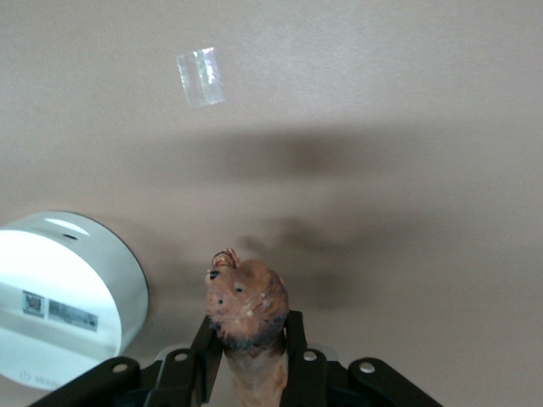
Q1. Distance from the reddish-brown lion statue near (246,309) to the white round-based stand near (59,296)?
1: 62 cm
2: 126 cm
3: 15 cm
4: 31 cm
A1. 3

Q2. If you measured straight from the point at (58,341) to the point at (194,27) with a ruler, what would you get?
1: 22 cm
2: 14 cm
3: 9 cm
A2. 1

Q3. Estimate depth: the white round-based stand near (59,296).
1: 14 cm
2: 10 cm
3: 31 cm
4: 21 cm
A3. 4

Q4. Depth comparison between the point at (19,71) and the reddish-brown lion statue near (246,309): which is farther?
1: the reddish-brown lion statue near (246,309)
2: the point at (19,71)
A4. 2

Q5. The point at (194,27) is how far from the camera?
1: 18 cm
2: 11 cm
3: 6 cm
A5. 1

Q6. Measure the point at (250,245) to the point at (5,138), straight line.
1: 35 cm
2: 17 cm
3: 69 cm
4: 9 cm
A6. 2

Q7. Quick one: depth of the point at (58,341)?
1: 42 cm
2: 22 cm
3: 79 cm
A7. 2

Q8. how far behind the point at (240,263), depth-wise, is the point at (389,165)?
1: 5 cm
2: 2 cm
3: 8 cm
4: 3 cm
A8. 1

